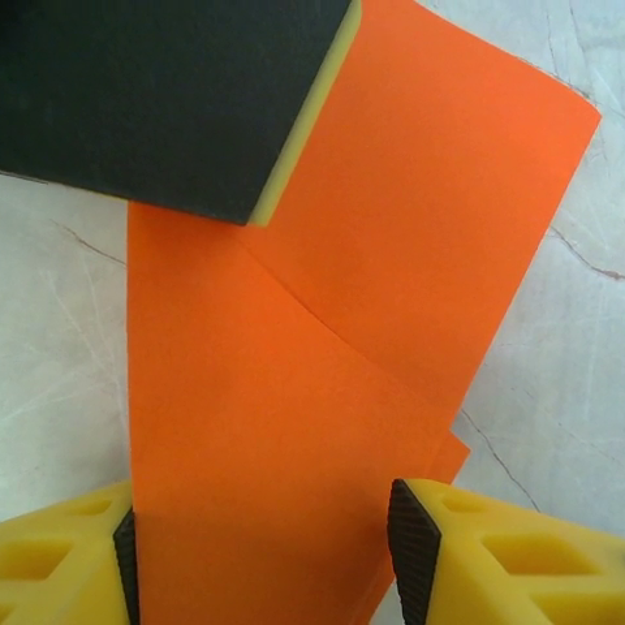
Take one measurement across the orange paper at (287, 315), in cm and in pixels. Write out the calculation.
Physical span ≈ 8.2 cm
Edges: (128, 252), (466, 387)
Span in pixels = √((466 - 128)² + (387 - 252)²) = 364 px
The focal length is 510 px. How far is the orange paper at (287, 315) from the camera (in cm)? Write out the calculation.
Distance from the camera = focal length · physical span / span in pixels = 510 · 8.2 / 364 = 11.5 cm
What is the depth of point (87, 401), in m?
0.105
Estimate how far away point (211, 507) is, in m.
0.100
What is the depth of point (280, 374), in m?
0.110
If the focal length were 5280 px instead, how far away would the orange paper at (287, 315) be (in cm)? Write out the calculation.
Distance from the camera = focal length · physical span / span in pixels = 5280 · 8.2 / 364 = 118.9 cm
